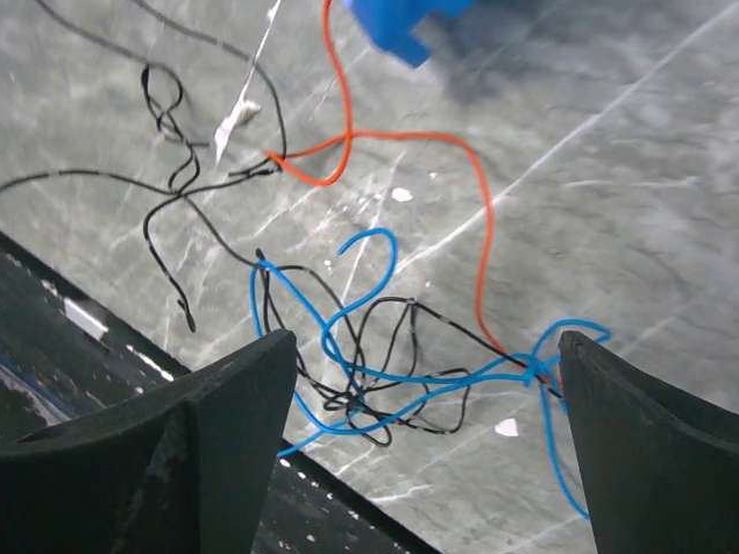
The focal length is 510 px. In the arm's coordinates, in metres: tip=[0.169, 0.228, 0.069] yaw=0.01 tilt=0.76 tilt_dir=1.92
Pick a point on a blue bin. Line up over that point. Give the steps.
Blue bin: at (392, 22)
Going straight down, the gripper lands at: (475, 298)
Gap right in the image ≈ -0.010 m
Gap up in the image ≈ 0.089 m
Image right, in the arm's axes = (cos(yaw), sin(yaw)) = (cos(0.01), sin(0.01)) = (1.000, 0.010)
Image up, in the arm's axes = (-sin(yaw), cos(yaw)) = (-0.010, 1.000)
Move = gap right × image right + gap up × image up = -0.010 × (1.000, 0.010) + 0.089 × (-0.010, 1.000) = (-0.011, 0.089) m
Target = tip + move = (0.169, 0.228) + (-0.011, 0.089) = (0.158, 0.317) m
Length of the move = √((-0.011)² + 0.089²) = 0.090 m
Lined up before moving (within 0.02 m)? 0.090 ≥ 0.02, so no
